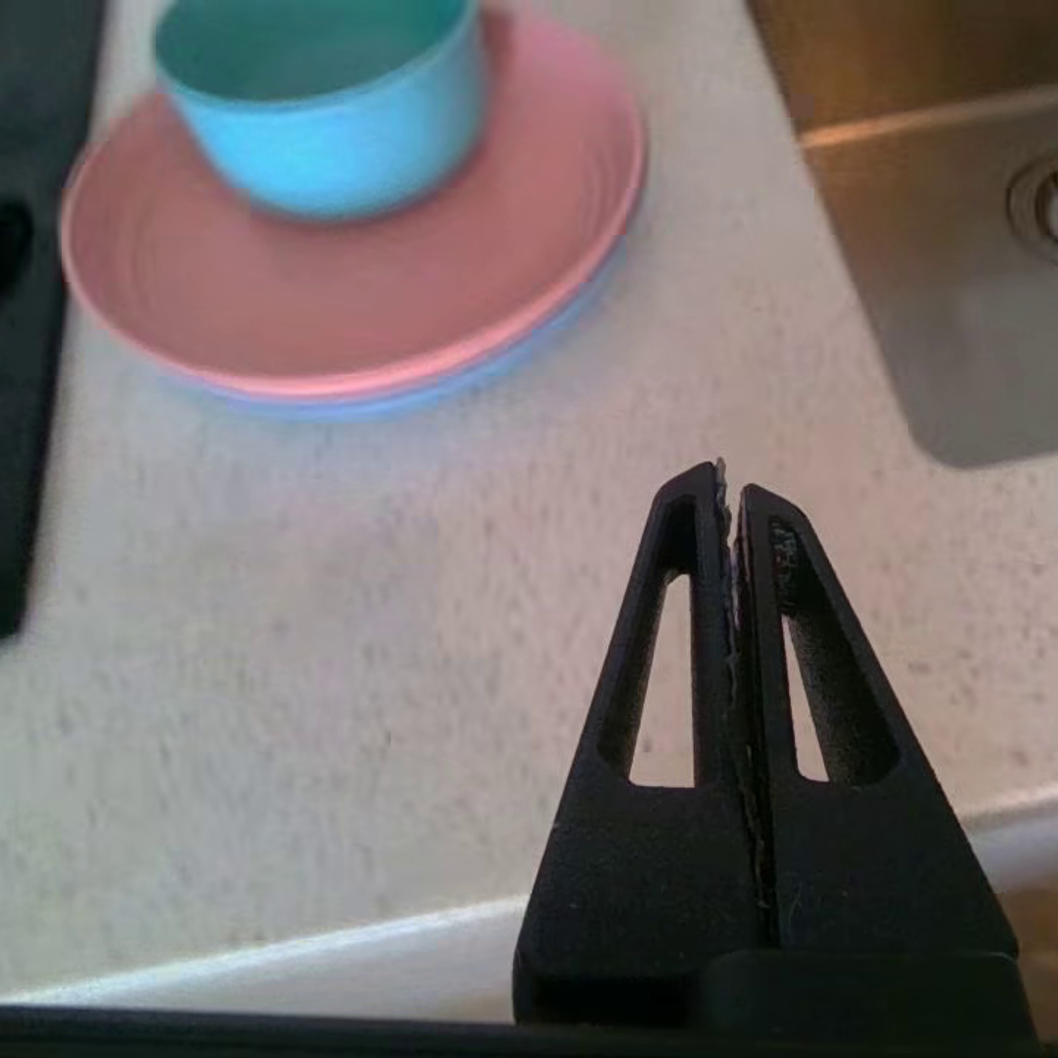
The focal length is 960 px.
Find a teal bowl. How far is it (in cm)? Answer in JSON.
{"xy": [282, 63], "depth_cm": 36.8}
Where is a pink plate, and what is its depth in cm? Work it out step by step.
Location: (303, 310)
Edges: (76, 292), (645, 151)
Span in the image = √((645 - 76)² + (292 - 151)²) = 586 px
Physical span ≈ 20.2 cm
Depth = focal length × physical span / span in the image = 960 × 20.2 / 586 = 33.1 cm
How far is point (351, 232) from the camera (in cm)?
37.7
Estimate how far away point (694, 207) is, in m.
0.366
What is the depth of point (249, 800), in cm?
27.2
